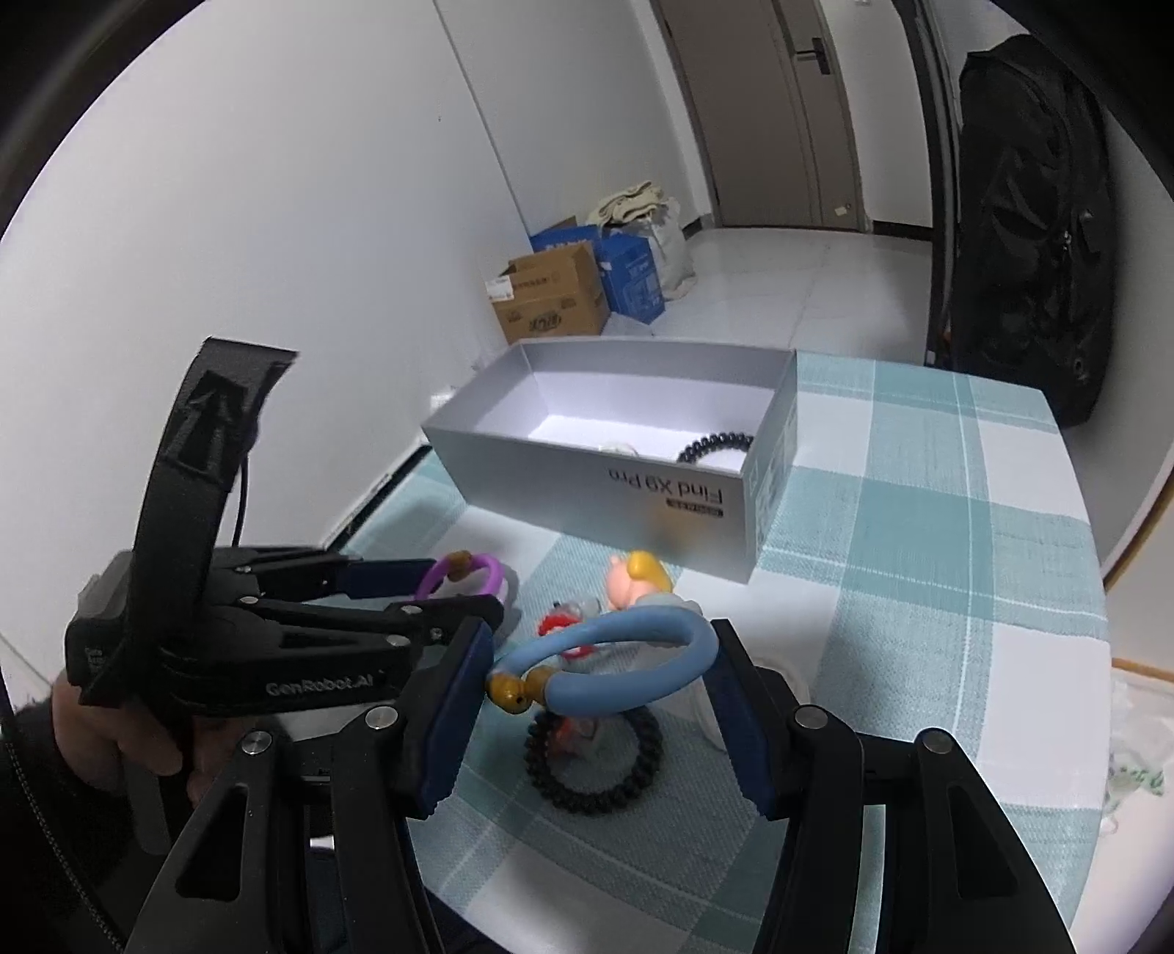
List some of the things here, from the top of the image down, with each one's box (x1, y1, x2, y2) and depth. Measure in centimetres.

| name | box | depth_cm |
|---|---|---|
| white plastic bag | [621, 197, 696, 299] | 127.3 |
| blue box | [531, 226, 665, 324] | 120.6 |
| brown cardboard box | [486, 242, 610, 343] | 101.7 |
| gray cardboard box | [423, 338, 797, 581] | 29.0 |
| black coiled hair tie | [677, 432, 754, 464] | 23.9 |
| pink and yellow toy | [605, 550, 673, 610] | 17.6 |
| black coiled hair tie | [525, 707, 663, 815] | 14.7 |

